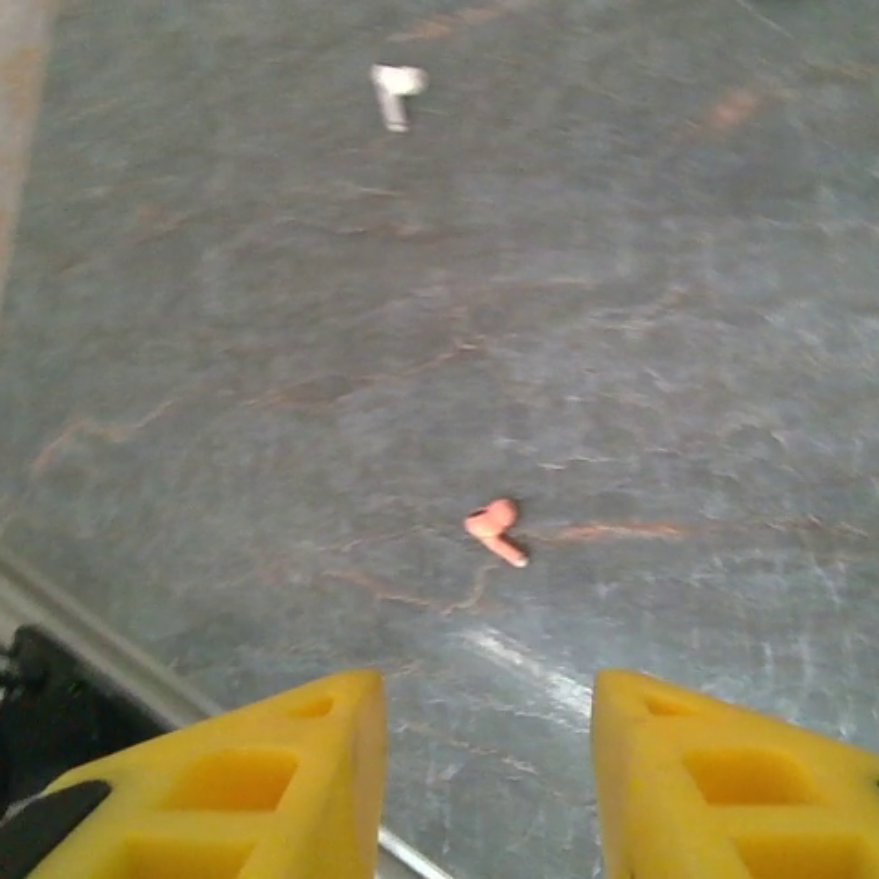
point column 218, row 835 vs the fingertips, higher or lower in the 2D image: lower
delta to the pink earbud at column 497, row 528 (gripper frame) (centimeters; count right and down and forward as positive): 0.4, 10.6, 20.2
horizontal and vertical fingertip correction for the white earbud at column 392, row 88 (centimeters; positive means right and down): -4.8, -7.2
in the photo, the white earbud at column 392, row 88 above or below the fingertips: above
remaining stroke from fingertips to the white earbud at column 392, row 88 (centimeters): 32.9
